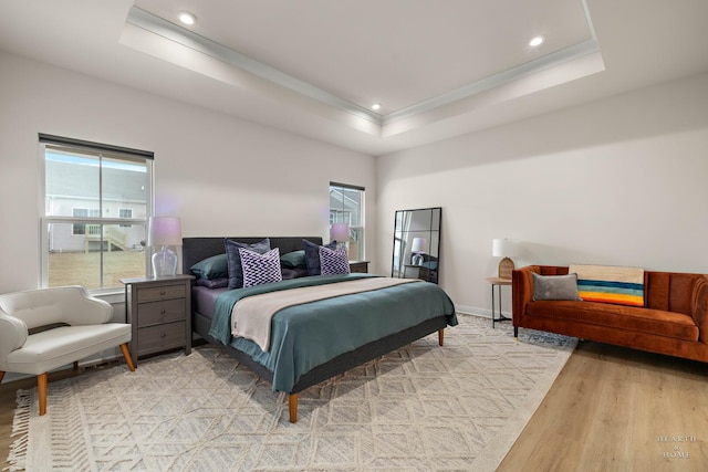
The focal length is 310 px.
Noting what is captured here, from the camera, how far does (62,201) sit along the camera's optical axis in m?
2.95

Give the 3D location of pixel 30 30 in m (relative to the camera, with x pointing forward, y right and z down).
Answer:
(2.38, -2.47, -1.57)

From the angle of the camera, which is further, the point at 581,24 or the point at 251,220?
the point at 251,220

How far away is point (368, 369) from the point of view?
2854 millimetres

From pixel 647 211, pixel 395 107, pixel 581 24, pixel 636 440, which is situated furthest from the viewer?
pixel 395 107

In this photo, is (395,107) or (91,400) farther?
(395,107)

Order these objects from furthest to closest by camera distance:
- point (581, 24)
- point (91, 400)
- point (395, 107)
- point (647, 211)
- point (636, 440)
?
point (395, 107) > point (647, 211) > point (581, 24) > point (91, 400) > point (636, 440)

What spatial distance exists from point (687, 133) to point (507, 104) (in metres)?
1.75

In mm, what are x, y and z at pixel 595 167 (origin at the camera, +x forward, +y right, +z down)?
(3719, 2880, -817)

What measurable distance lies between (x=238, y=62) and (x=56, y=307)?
2.84 m

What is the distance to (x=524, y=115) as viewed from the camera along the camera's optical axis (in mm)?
4109

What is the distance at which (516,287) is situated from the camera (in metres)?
3.57

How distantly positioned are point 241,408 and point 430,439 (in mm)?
1310

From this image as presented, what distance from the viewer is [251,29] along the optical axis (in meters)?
2.81

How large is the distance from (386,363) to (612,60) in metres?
3.51

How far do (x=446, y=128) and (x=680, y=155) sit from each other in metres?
2.53

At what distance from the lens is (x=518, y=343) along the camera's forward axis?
138 inches

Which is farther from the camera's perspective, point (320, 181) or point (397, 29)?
point (320, 181)

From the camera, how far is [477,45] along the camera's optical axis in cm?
307

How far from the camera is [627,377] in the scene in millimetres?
2678

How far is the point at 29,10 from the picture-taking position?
219cm

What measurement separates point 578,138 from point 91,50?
16.8 ft

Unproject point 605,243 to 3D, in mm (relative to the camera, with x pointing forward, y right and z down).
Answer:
(3658, 2949, 91)
